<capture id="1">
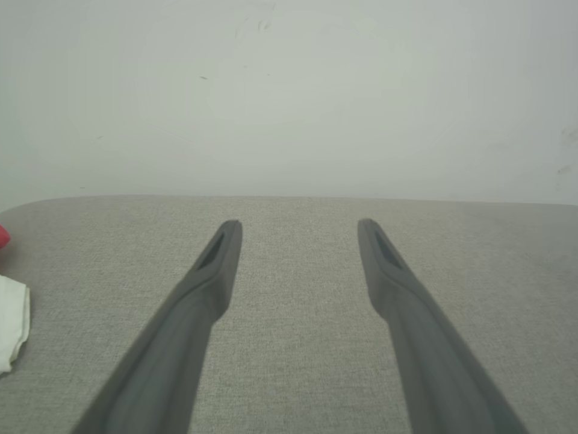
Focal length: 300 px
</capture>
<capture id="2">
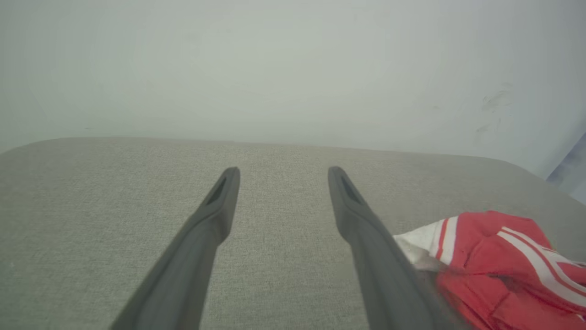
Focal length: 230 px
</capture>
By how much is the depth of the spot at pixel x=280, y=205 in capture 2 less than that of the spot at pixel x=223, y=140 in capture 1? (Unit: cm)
32.1 cm
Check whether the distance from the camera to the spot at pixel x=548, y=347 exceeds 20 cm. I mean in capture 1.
yes
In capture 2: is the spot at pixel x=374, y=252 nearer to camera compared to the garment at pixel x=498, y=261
yes
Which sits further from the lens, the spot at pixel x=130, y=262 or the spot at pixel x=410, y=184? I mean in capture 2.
the spot at pixel x=410, y=184
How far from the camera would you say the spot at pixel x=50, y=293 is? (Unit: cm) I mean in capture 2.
16.4 cm
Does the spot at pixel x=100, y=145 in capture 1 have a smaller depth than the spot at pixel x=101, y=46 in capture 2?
no
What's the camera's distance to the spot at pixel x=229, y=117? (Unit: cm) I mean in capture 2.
56.7 cm
